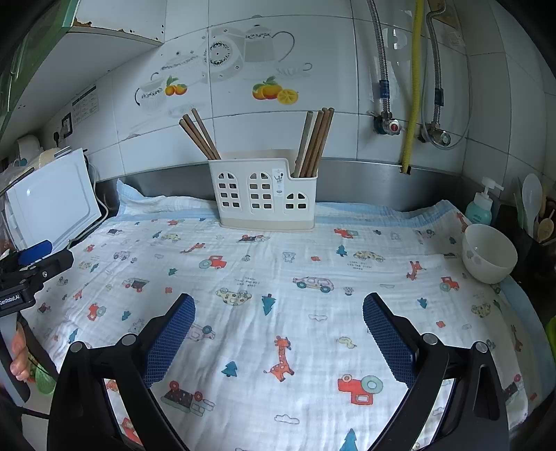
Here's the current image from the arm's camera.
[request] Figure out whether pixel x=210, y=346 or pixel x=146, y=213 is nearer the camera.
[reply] pixel x=210, y=346
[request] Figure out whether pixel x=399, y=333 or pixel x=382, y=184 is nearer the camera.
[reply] pixel x=399, y=333
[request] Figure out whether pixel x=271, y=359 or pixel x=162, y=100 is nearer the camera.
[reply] pixel x=271, y=359
